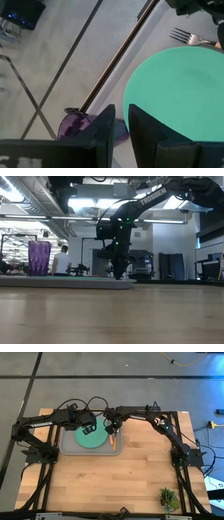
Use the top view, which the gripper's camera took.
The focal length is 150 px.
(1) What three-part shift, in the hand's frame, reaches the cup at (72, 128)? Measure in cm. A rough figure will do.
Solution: 8 left, then 12 down, then 15 forward
